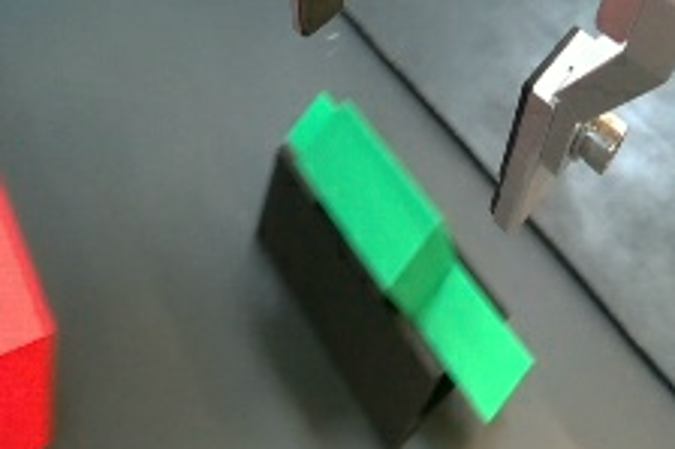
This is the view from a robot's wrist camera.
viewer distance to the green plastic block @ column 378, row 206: 19.2 centimetres
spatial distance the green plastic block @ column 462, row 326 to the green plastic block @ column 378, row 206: 6.8 centimetres
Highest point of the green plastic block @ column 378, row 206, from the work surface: 9.2 centimetres
